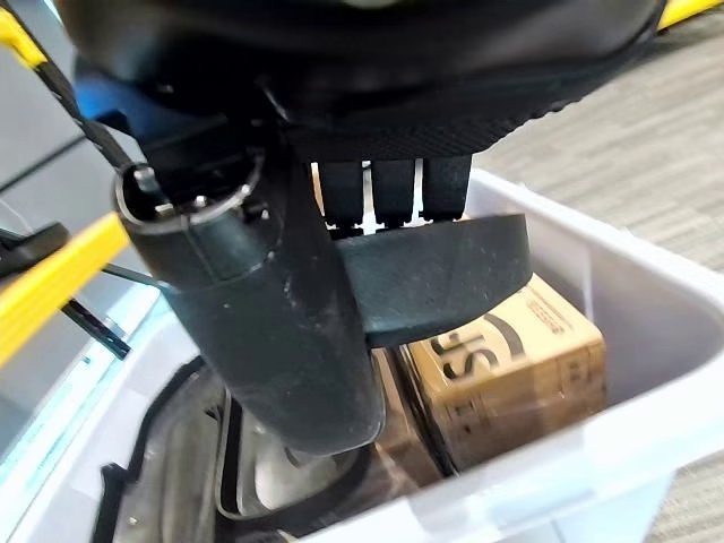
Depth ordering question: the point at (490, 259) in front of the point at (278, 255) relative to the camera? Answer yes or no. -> No.
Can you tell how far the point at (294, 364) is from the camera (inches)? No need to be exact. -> 3
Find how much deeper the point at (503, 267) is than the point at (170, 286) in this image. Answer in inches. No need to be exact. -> 1
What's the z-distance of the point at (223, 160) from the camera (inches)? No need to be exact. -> 2
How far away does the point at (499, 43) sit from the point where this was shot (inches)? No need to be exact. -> 2
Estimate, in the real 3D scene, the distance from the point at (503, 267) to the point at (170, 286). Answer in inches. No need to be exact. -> 3
